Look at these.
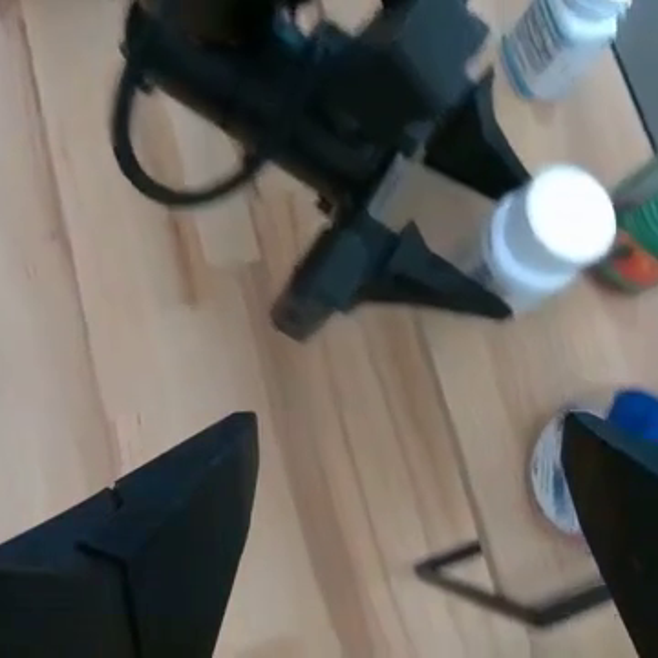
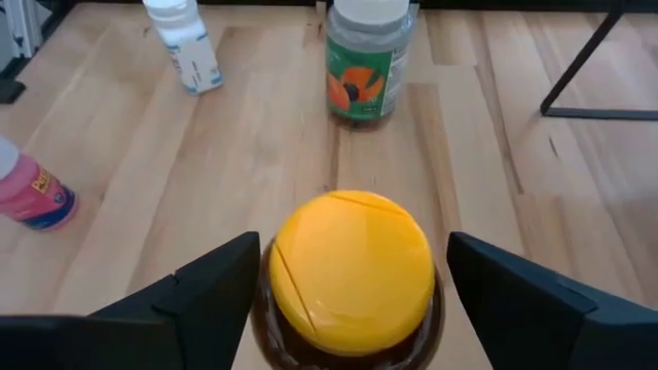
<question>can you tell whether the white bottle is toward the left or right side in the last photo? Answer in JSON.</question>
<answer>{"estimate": "left"}</answer>
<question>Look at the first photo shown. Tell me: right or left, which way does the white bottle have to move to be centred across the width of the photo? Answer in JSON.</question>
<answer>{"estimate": "left"}</answer>
